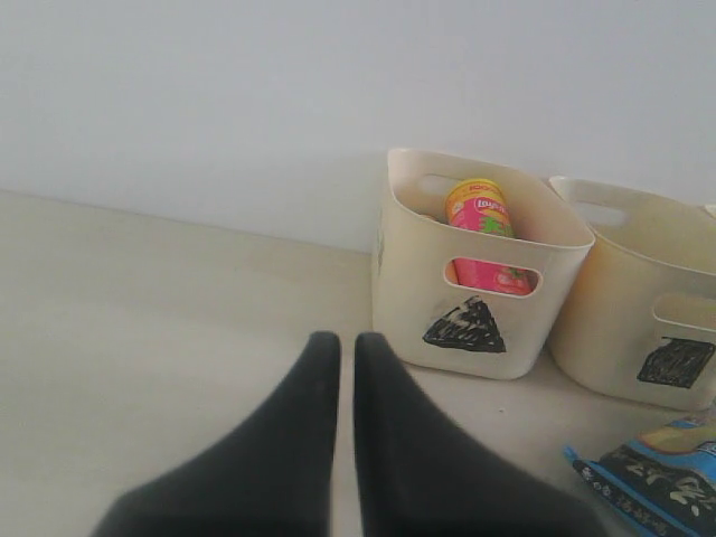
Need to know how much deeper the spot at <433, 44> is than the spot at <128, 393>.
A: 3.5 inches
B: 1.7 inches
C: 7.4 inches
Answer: C
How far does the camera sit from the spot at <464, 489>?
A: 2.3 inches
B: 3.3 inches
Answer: A
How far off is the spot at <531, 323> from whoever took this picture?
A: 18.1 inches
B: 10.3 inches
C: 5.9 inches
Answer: A
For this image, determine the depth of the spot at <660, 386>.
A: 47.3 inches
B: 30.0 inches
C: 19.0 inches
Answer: C
